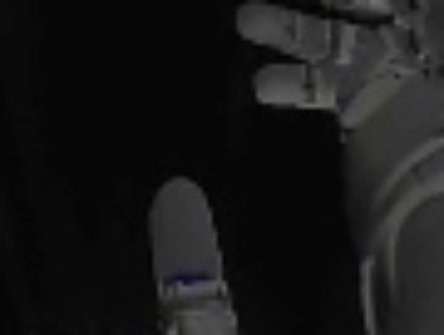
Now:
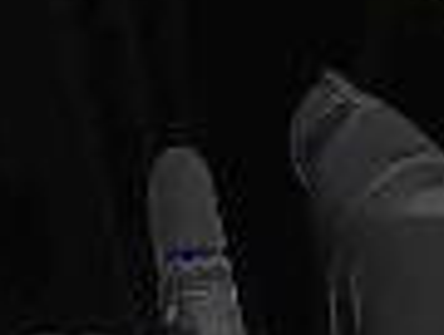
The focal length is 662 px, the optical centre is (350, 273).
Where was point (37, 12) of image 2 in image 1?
out of view
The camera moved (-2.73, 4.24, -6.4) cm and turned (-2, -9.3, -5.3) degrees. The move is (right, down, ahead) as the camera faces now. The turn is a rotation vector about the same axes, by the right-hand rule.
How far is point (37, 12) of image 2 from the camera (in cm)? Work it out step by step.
In image 1: out of view, so can't triangulate
Estimated depth ≈ 71.6 cm
